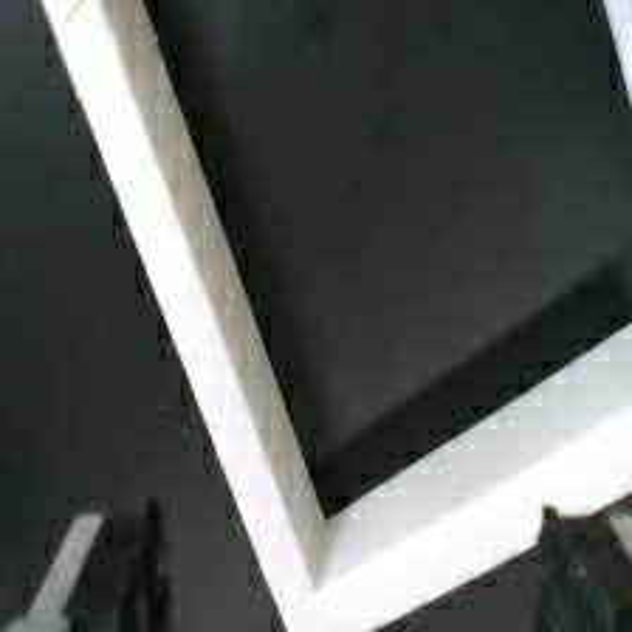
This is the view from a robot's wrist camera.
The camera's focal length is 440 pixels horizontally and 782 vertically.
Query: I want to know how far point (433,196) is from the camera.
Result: The depth is 18.8 cm.
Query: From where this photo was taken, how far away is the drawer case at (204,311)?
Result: The camera is 18.4 cm from the drawer case at (204,311).
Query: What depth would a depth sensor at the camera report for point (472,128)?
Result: The depth is 18.0 cm.
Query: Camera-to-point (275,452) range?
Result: 20.2 cm.
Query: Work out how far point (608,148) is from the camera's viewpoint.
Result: Its depth is about 17.3 cm.
